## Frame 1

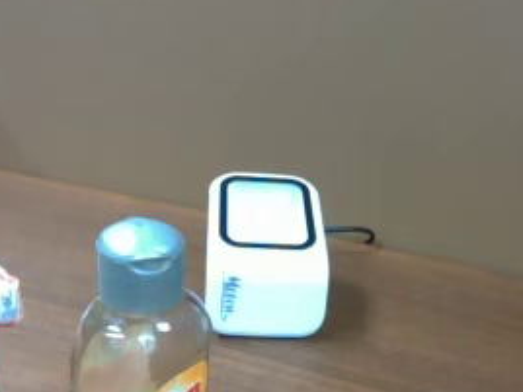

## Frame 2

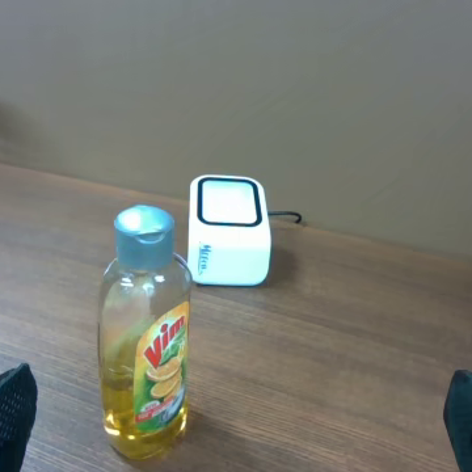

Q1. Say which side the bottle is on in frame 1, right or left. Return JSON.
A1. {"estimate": "left"}

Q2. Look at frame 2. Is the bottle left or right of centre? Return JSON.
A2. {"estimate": "left"}

